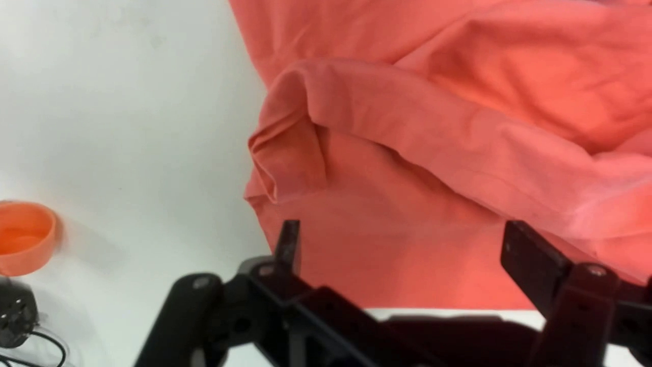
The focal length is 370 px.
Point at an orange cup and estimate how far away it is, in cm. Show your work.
Location: (28, 220)
Edges: (28, 202), (28, 272)
Size in the image = 272 - 202 = 70 px
Physical size ≈ 6.2 cm
Distance from the camera = focal length × physical size / size in the image = 370 × 6.2 / 70 = 32.8 cm
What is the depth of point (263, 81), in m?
0.245
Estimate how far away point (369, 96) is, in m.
0.204
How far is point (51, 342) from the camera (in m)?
0.437
